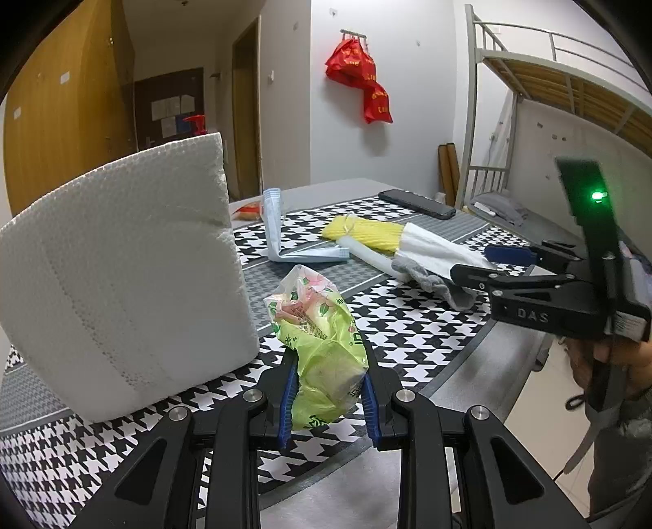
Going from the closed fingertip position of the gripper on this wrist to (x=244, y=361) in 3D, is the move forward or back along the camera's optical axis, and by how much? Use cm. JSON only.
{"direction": "forward", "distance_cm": 4.6}

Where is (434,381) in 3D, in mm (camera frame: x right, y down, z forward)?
(82, 76, 170)

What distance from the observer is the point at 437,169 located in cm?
203.7

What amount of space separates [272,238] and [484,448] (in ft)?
0.878

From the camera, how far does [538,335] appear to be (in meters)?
0.195

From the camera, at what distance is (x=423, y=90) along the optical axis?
4.800 feet

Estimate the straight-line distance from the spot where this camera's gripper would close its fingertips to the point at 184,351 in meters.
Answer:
0.093

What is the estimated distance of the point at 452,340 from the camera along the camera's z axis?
0.202 meters

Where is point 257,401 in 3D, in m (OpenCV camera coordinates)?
(-0.023, 0.039, 0.074)

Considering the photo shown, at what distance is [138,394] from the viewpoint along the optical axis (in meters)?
0.127

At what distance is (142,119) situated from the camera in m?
2.151

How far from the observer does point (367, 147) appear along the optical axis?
1.504 metres

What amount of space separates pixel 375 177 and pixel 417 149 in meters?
0.531

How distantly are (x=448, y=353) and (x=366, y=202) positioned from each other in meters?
0.390

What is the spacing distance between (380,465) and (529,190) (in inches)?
94.10

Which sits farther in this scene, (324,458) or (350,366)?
(324,458)

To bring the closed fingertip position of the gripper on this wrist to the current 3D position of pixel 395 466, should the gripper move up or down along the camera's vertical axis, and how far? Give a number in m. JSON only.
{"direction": "down", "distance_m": 0.077}

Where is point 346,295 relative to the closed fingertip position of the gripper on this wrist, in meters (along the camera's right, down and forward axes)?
(0.019, -0.022, 0.124)

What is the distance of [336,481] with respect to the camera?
11.4 cm

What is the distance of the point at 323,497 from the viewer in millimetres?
105

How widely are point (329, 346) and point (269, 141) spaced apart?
2005 mm

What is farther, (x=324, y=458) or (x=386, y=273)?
(x=386, y=273)

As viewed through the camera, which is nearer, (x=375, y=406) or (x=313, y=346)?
(x=375, y=406)

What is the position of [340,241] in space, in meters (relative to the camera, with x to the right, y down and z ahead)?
(0.016, -0.055, 0.322)

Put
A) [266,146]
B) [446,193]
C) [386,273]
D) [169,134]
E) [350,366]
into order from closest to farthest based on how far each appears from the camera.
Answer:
[350,366], [386,273], [266,146], [446,193], [169,134]

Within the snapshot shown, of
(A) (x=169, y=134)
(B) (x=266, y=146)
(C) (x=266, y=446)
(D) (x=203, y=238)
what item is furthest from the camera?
(A) (x=169, y=134)
